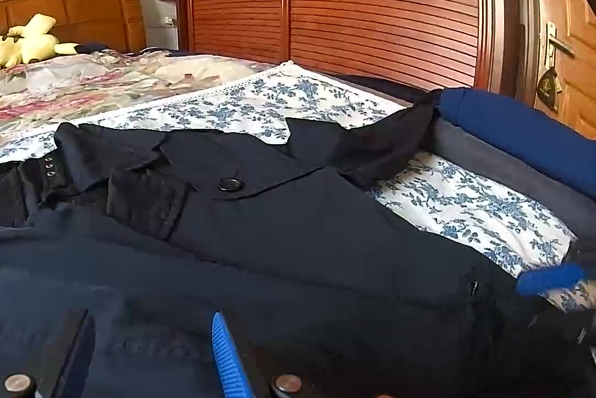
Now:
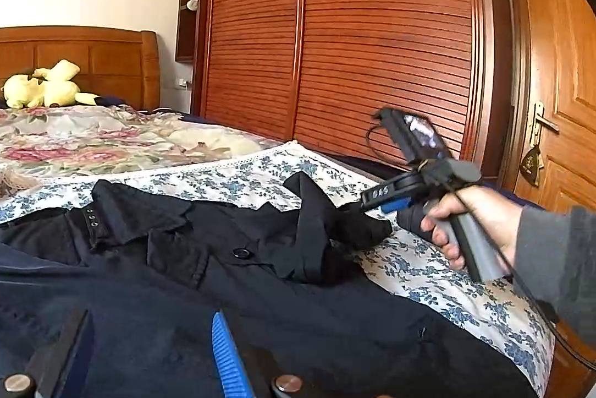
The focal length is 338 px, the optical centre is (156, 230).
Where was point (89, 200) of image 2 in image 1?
[53, 147]
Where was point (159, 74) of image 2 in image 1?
[141, 15]
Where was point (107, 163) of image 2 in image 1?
[83, 108]
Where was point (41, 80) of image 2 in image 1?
[17, 38]
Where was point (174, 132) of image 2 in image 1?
[159, 68]
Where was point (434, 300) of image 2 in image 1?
[475, 237]
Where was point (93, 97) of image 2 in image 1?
[73, 46]
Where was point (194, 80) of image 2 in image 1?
[179, 16]
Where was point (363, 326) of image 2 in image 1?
[393, 277]
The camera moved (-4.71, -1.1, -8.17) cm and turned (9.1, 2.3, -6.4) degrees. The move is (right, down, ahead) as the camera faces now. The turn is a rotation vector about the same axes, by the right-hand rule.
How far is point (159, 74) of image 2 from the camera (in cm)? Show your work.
In image 1: (141, 15)
Lens distortion: too large to triangulate
Estimated depth ≈ 189.9 cm
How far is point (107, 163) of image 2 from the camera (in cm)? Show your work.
In image 1: (83, 108)
Lens distortion: too large to triangulate
Estimated depth ≈ 83.7 cm
